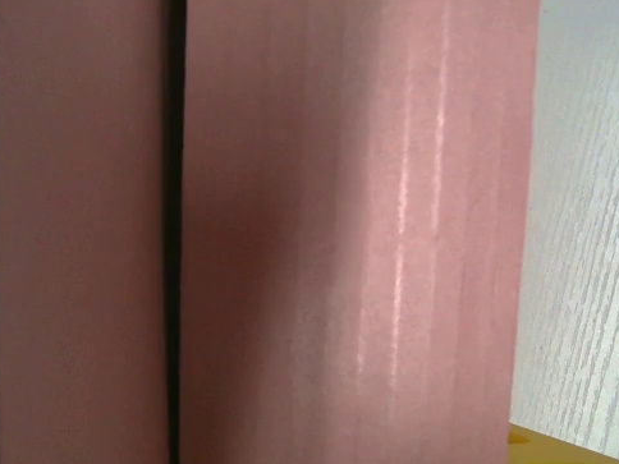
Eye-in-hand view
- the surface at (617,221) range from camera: 148 mm
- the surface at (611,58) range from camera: 147 mm
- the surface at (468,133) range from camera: 59 mm
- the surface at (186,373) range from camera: 61 mm
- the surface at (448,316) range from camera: 59 mm
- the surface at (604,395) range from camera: 150 mm
